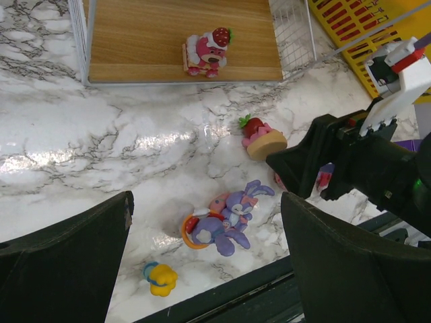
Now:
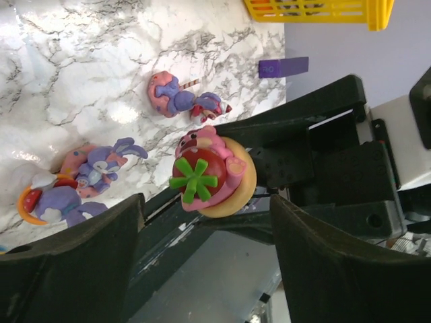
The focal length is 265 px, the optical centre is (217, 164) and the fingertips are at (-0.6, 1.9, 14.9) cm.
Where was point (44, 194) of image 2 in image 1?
[201, 220]
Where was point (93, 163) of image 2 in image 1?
[231, 207]
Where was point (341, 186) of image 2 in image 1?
out of view
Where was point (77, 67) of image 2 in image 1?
[231, 138]
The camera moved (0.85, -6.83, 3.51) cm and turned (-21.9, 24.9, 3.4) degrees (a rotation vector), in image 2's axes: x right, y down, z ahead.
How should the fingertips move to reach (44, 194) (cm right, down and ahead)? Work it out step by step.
In image 1: (201, 220)
Lens distortion: small
Corrected for the turn = (201, 220) rotated by (21.9, -24.9, -3.4) degrees = (74, 121)
Parallax in y = 121 − 194 = -73 px
Pixels from centre = 121 − 164 = -43 px
Depth = (focal length × move down − pixels from centre × move ahead) ÷ parallax = (265 × (-6.83) − (-43) × 3.51) ÷ (-73) = (-1809.95 − (-150.93)) ÷ (-73) = -1659.02 ÷ (-73) = 22.7 cm
Right of the camera ≈ -15.0 cm
Down from the camera ≈ 2.6 cm
Offset = (right, down, depth) − fingertips = (-15.0, 2.6, 22.7) − (-0.6, 1.9, 14.9) = (-14.4, 0.7, 7.8) cm
If I closed now, would that point be between the fingertips? no
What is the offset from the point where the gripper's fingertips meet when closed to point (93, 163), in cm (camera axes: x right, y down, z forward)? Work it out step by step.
In image 1: (231, 207)
Lens distortion: small
Corrected for the turn = (231, 207) rotated by (21.9, -24.9, -3.4) degrees = (108, 105)
Parallax in y = 105 − 163 = -58 px
Pixels from centre = 105 − 164 = -59 px
Depth = (focal length × move down − pixels from centre × move ahead) ÷ parallax = (265 × (-6.83) − (-59) × 3.51) ÷ (-58) = (-1809.95 − (-207.09)) ÷ (-58) = -1602.86 ÷ (-58) = 27.6 cm
Right of the camera = (x − centre x) × depth ÷ focal length = (93 − 217) × 27.6 ÷ 265 = -12.9 cm
Down from the camera = (y − centre y) × depth ÷ focal length = (163 − 164) × 27.6 ÷ 265 = -0.1 cm
Offset = (right, down, depth) − fingertips = (-12.9, -0.1, 27.6) − (-0.6, 1.9, 14.9) = (-12.3, -2.0, 12.7) cm
If I closed now, would that point be between the fingertips? no
